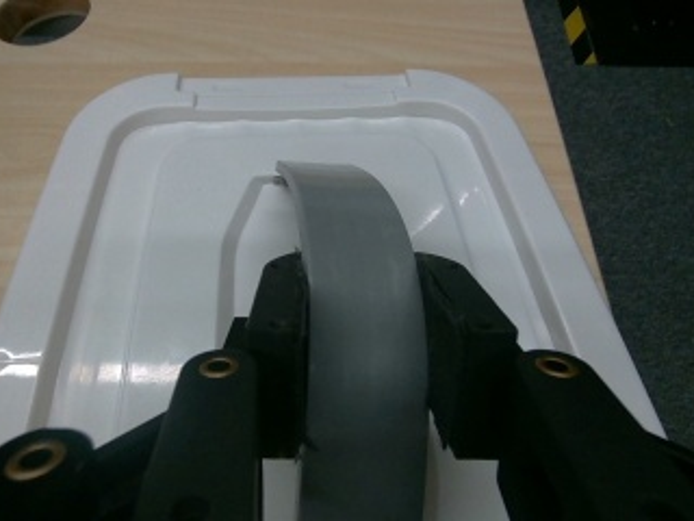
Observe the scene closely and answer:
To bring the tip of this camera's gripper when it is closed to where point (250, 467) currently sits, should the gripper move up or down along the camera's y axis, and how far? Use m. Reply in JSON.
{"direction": "down", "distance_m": 0.016}

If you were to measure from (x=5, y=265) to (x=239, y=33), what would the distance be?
15.0 centimetres

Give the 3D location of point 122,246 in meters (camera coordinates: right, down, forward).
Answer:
(-0.081, -0.005, 0.166)

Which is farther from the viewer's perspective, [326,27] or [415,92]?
[326,27]

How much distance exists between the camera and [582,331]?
0.158 m

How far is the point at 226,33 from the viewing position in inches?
9.02

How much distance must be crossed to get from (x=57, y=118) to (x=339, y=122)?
12.6 centimetres

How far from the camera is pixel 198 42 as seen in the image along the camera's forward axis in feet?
0.742

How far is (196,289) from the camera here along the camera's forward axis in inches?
6.35

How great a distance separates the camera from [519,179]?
0.186 m

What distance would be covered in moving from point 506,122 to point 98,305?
173mm

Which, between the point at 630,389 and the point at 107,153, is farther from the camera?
the point at 107,153

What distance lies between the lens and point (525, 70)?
0.725 feet

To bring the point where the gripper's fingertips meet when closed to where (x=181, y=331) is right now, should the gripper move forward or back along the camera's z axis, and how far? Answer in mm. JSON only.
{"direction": "forward", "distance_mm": 41}

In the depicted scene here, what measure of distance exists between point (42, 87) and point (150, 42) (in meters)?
0.055

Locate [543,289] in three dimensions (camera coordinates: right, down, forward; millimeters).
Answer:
(67, 10, 165)

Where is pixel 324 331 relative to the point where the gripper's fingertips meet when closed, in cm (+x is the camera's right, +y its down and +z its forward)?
(-0.6, 0.6, -2.9)

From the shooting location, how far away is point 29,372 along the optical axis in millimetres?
142

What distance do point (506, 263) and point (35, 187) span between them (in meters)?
0.186

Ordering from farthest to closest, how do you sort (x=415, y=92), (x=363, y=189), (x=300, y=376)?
(x=415, y=92)
(x=363, y=189)
(x=300, y=376)

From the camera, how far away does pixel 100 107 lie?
0.656 ft

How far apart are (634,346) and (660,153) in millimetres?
445

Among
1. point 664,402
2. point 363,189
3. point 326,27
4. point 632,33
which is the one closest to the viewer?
point 363,189

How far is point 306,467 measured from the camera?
0.263 feet

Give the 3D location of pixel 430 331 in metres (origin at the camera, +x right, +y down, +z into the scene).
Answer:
(0.015, 0.013, 0.087)

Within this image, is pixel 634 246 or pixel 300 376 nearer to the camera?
pixel 300 376

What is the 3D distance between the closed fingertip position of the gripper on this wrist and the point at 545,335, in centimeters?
8.0
